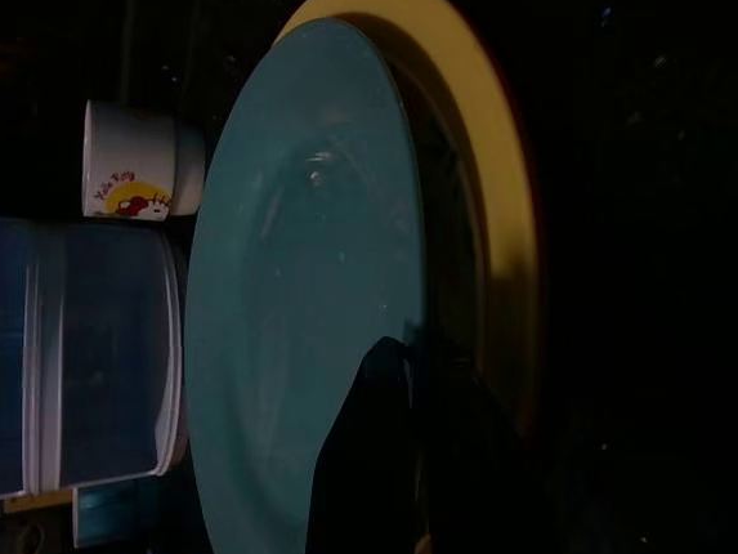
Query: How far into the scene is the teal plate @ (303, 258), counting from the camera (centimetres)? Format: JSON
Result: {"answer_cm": 19.6}
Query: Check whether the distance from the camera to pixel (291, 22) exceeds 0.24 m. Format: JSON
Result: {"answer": false}
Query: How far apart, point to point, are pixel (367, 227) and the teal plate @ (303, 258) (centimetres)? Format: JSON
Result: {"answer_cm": 4.5}
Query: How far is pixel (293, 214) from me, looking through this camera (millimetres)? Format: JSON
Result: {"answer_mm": 204}
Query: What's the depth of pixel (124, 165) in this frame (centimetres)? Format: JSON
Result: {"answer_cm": 35.5}
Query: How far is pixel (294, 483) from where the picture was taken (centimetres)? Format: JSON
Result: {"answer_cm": 19.2}
